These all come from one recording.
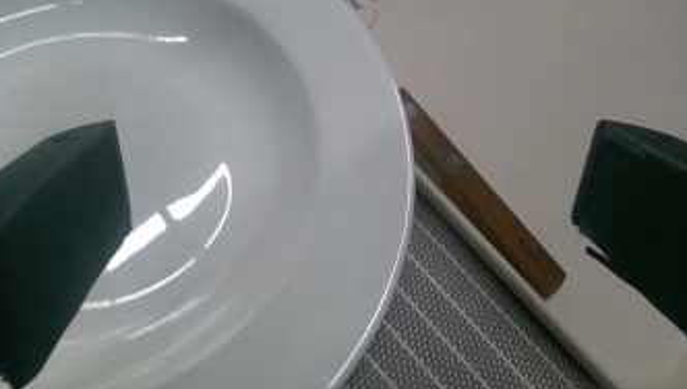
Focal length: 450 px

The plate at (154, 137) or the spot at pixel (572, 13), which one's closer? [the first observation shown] The plate at (154, 137)
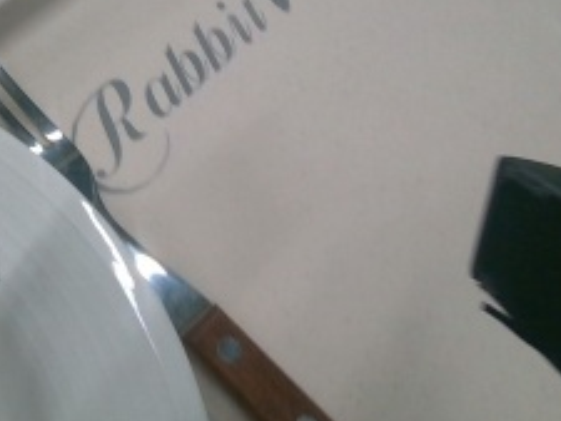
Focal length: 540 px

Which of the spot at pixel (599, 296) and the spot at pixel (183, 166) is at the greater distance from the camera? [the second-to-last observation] The spot at pixel (599, 296)
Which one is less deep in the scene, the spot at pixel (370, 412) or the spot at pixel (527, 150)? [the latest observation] The spot at pixel (370, 412)
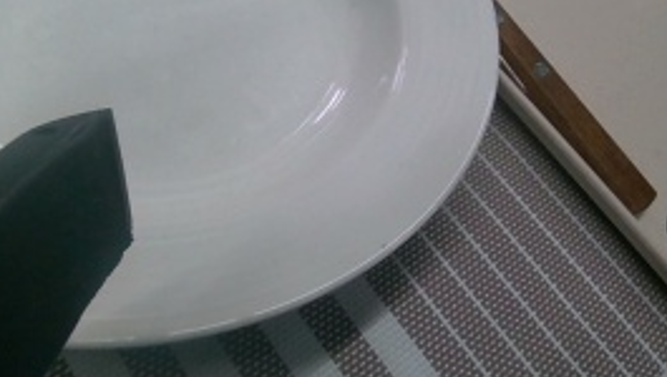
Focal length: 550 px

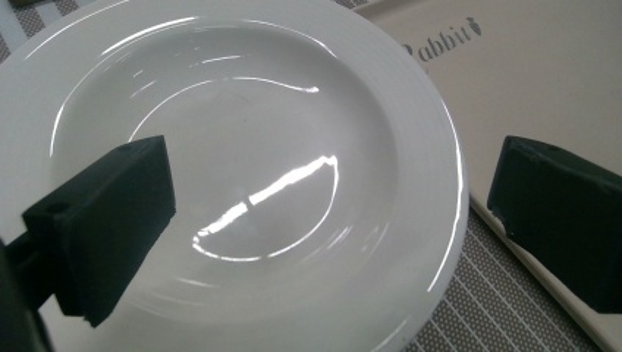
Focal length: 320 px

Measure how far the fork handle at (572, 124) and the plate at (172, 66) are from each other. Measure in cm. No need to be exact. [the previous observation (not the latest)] About 14cm
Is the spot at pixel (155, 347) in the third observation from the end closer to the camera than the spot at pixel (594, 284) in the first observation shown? Yes
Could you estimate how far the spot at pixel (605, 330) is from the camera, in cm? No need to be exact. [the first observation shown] About 18cm
